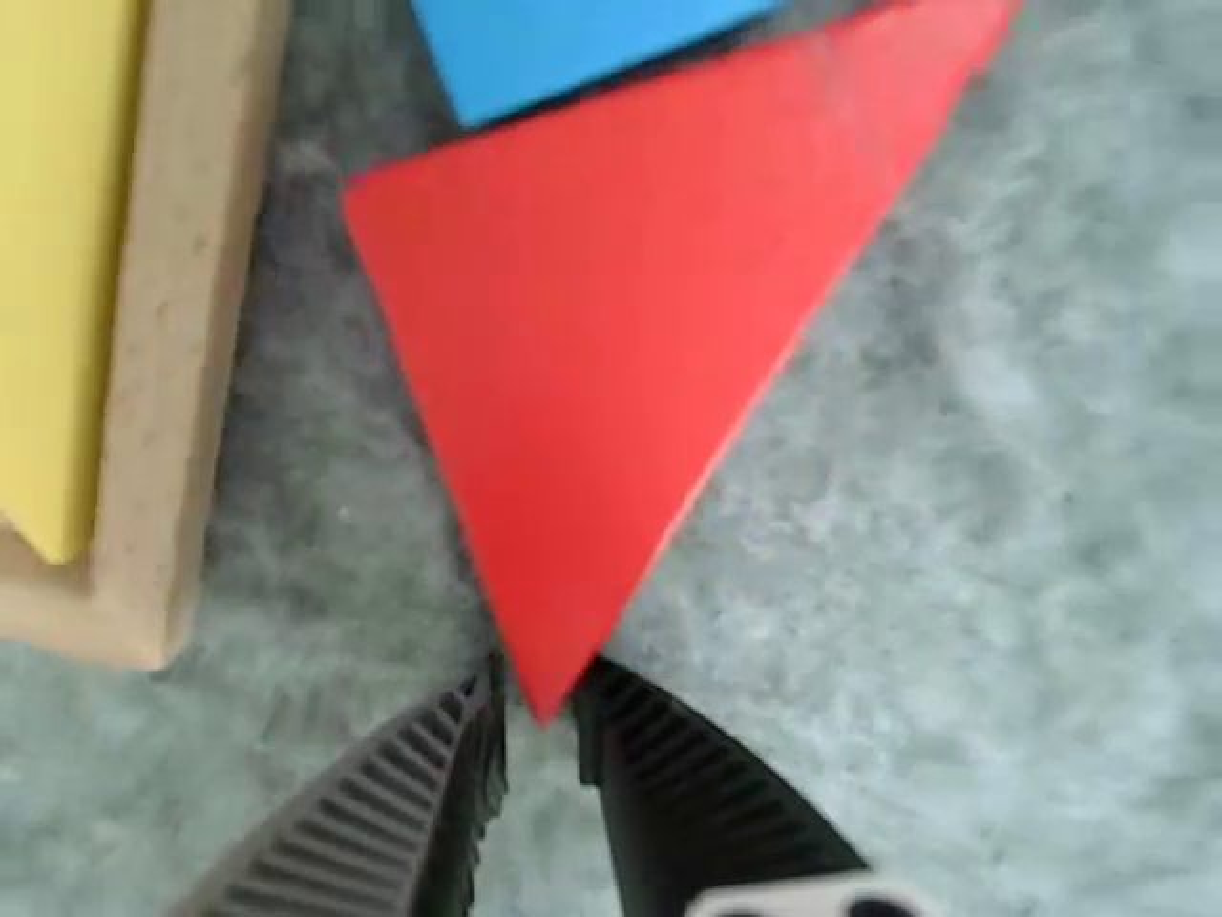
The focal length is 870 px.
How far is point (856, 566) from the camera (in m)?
0.11
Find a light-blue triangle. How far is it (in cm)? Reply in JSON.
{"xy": [571, 39], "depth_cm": 7.7}
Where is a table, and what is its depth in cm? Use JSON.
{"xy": [991, 572], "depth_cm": 10.9}
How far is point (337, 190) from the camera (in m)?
0.09
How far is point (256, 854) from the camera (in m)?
0.07
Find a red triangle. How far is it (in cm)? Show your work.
Location: (629, 323)
Edges: (451, 143), (784, 363)
Span in the image = sqrt((784 - 451)**2 + (363 - 143)**2) = 399 px
True span ~ 3.8 cm
Distance = focal length * true span / span in the image = 870 * 3.8 / 399 = 8.3 cm
